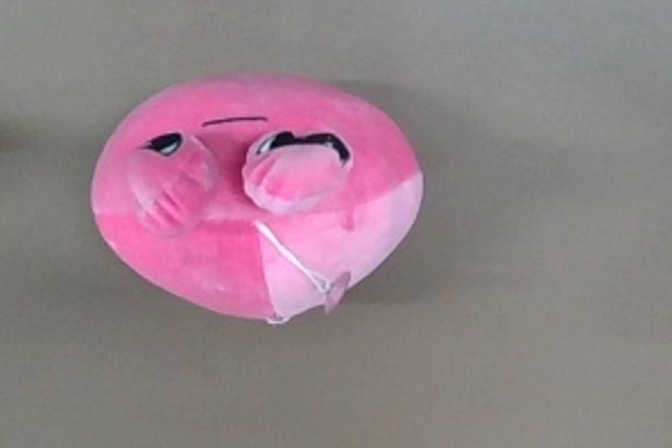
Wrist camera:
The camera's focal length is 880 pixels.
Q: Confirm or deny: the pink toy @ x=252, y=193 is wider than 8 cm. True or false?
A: true
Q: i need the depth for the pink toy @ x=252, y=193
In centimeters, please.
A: 41.3 cm
